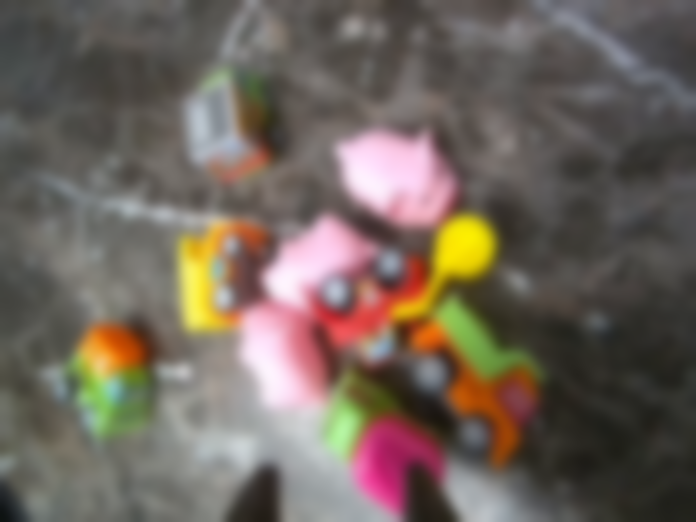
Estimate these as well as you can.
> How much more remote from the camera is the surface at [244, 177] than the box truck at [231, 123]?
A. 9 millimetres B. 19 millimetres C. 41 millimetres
C
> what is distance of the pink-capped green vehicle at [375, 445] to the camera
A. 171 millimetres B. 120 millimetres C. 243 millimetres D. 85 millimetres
B
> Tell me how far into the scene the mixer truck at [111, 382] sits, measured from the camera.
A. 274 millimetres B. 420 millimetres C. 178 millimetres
C
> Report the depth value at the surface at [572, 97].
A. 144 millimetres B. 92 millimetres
A
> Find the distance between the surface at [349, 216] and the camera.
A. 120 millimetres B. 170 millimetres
B
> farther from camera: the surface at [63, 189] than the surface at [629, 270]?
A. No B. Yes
B
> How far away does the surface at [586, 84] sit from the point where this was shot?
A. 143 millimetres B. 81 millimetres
A
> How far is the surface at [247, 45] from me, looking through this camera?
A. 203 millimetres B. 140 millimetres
A
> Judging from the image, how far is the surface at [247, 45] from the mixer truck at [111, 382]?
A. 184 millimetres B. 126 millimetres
A
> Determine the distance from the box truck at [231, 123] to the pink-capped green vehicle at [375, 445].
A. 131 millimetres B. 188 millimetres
A
